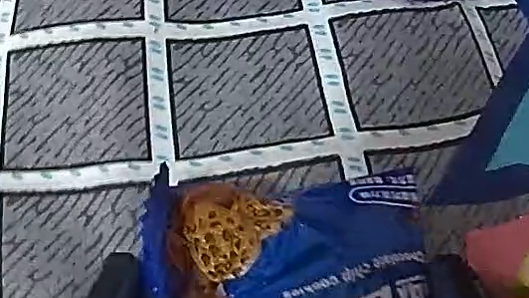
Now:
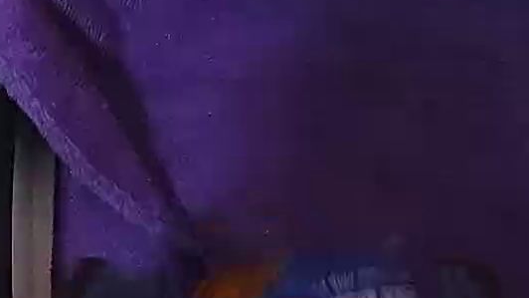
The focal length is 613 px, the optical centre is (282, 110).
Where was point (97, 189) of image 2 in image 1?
out of view
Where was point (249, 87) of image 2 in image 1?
out of view
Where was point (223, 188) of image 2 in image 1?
out of view
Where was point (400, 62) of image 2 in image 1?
out of view
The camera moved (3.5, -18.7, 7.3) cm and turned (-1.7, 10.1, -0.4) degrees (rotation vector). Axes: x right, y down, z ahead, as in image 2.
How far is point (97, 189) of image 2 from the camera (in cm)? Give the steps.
In image 1: out of view, so can't triangulate
Depth by eye ≈ 14.7 cm
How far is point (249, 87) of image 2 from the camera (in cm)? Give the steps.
In image 1: out of view, so can't triangulate
Depth by eye ≈ 18.7 cm
